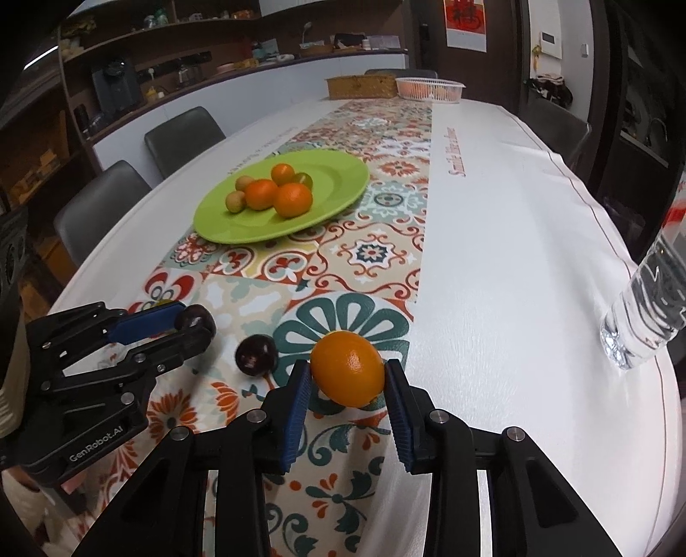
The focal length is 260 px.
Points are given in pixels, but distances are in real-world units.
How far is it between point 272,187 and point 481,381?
0.890ft

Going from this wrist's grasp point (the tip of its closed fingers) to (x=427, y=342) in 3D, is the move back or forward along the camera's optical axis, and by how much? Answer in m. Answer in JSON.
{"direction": "forward", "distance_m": 0.034}

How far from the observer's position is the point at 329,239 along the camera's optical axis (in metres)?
0.240

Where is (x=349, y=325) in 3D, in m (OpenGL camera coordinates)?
(0.002, -0.021, -0.179)

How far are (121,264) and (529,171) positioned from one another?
647 millimetres

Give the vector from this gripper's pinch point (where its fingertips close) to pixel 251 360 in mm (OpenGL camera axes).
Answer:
(-58, -3, -18)

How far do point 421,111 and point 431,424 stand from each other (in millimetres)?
768

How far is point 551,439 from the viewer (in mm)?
107

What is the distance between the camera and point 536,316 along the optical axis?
0.537 ft

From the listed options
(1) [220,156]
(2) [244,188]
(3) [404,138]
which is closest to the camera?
(2) [244,188]

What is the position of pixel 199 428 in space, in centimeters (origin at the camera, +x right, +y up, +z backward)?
(-9.7, -8.8, -13.8)

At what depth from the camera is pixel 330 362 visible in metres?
0.112

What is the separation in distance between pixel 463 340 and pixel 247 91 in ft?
5.702

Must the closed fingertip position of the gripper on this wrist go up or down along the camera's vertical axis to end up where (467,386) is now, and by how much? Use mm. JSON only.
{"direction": "down", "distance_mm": 19}

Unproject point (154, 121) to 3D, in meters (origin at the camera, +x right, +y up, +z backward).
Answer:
(-0.817, 0.735, -0.710)

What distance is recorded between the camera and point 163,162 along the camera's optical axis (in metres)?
0.770

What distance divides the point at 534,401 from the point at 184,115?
1.380 meters

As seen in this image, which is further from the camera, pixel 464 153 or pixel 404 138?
pixel 404 138

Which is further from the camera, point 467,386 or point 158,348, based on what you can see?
point 467,386

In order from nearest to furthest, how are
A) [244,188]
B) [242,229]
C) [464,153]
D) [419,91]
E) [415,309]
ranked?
1. [415,309]
2. [242,229]
3. [244,188]
4. [464,153]
5. [419,91]

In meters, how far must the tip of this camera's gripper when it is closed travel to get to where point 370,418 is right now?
0.036

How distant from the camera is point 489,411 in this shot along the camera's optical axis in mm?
129

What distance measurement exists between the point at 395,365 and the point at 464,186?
0.272 meters

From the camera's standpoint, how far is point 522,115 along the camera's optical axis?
54.57 inches

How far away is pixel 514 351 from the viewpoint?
0.150 meters

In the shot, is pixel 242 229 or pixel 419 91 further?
pixel 419 91

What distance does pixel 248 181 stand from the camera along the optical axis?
11.98 inches
